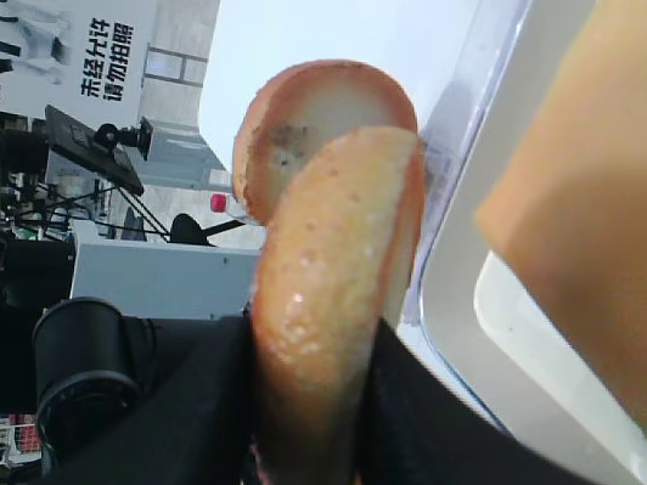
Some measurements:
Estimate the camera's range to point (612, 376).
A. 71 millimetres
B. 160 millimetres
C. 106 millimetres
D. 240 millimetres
B. 160 millimetres
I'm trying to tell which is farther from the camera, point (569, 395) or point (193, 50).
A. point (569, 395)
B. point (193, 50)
B. point (193, 50)
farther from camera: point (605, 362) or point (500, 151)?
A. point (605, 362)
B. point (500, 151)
B. point (500, 151)
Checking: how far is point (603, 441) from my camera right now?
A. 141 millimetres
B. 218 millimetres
B. 218 millimetres
